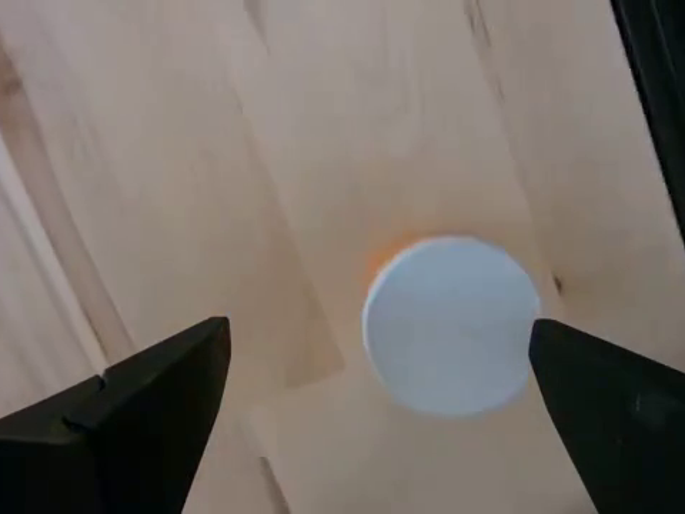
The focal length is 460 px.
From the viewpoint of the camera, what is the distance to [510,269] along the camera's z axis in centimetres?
12.2

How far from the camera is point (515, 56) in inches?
6.94

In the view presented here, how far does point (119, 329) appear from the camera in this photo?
0.187 metres

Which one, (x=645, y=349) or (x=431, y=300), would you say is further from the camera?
(x=645, y=349)

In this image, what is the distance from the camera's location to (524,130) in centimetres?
18.0

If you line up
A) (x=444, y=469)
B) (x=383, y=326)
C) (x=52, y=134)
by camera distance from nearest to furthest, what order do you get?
(x=383, y=326) → (x=52, y=134) → (x=444, y=469)

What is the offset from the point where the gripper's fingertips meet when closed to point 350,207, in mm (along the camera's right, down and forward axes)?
(-8, -39, 73)

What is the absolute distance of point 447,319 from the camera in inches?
4.76

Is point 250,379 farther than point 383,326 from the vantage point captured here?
Yes

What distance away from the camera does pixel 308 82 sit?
176 millimetres

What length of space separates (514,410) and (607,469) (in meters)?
0.120

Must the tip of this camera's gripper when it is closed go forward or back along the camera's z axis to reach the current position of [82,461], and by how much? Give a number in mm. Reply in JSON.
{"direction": "back", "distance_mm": 55}

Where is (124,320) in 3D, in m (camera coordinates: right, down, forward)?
(-0.088, 0.026, 0.186)

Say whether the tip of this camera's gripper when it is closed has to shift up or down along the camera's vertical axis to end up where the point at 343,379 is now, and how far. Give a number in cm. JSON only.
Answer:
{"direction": "down", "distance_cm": 3.1}

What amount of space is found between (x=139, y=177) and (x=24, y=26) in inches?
2.66

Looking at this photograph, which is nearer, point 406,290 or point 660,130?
point 406,290

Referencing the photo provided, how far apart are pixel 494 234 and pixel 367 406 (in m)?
0.088

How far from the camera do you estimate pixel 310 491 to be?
19.8 centimetres

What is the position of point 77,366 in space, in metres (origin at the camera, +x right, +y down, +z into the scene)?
(-0.108, 0.045, 0.188)

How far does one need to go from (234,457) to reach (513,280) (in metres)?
0.140

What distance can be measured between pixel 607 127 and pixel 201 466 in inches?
8.51

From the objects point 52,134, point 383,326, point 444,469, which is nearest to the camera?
point 383,326

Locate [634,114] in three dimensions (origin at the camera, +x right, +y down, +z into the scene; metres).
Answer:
(0.115, -0.056, 0.180)

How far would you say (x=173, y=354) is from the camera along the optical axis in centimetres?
8.2

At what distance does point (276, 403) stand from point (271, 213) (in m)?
0.079

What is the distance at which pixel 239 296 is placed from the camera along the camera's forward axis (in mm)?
186

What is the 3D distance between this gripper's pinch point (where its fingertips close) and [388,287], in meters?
0.016
